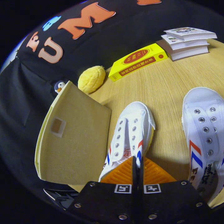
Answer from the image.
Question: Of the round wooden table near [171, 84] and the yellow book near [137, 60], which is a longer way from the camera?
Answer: The yellow book.

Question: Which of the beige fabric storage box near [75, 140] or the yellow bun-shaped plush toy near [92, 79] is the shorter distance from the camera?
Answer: The beige fabric storage box is in front.

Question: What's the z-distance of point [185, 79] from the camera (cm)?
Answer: Depth: 19.5 centimetres.

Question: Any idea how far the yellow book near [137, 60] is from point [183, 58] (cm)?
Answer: 17.5 centimetres

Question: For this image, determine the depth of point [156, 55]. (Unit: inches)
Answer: 11.9 inches.

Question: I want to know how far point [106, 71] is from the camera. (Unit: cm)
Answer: Around 63.6 centimetres.

